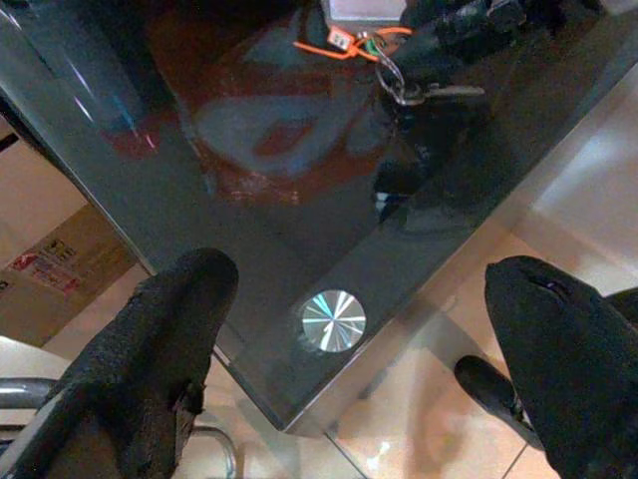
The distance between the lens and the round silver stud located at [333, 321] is 19.3 centimetres.
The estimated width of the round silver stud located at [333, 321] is 3.0 centimetres.
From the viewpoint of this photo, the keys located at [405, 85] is 24.7 centimetres away.
